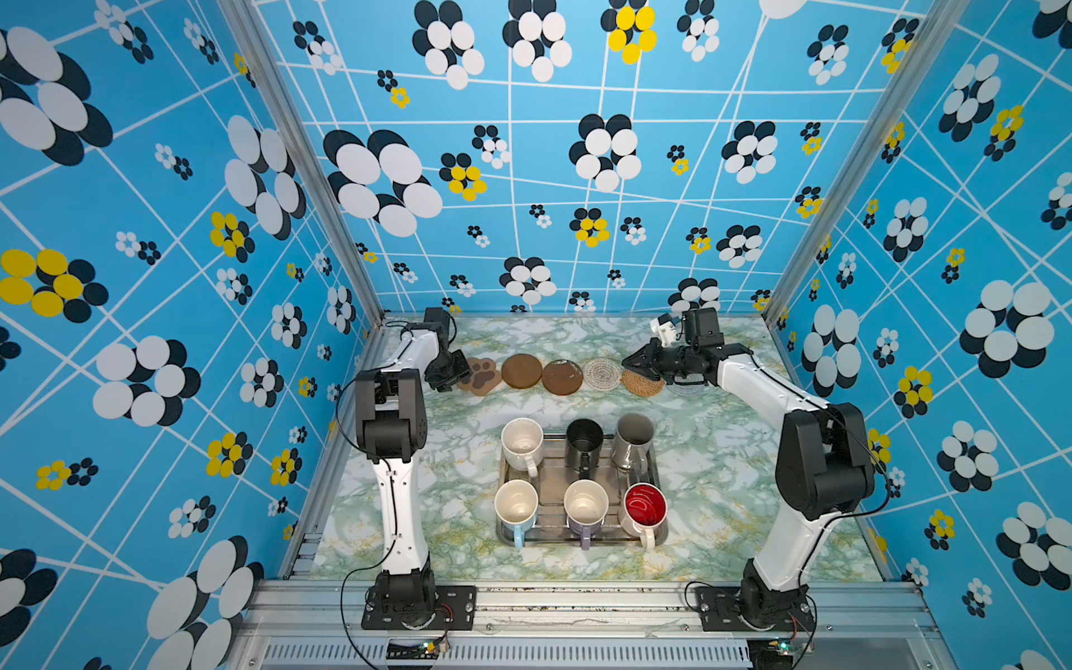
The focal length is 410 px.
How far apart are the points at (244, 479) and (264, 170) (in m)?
0.581
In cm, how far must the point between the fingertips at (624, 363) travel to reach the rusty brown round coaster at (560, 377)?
21.4
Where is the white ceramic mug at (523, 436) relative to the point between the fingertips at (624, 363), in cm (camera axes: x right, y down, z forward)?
-22.9, 16.7, 1.1
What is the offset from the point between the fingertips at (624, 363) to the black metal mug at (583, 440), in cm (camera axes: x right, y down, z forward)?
-9.1, 17.5, 1.2
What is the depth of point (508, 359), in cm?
112.3
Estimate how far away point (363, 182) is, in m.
0.957
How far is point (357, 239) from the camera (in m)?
1.070
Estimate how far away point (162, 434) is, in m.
0.589
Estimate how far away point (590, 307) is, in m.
1.271
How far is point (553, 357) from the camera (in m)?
1.133
